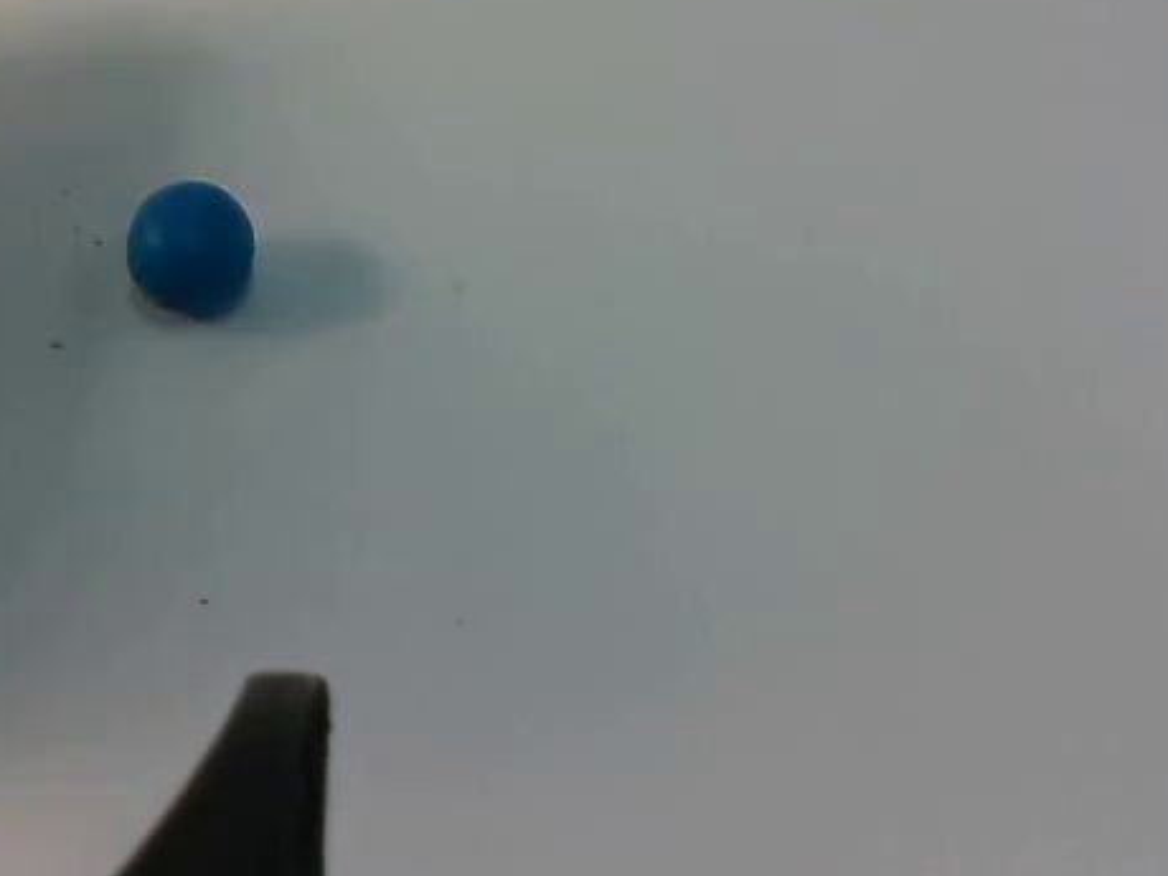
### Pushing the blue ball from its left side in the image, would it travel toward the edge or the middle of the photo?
The middle.

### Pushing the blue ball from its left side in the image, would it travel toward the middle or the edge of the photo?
The middle.

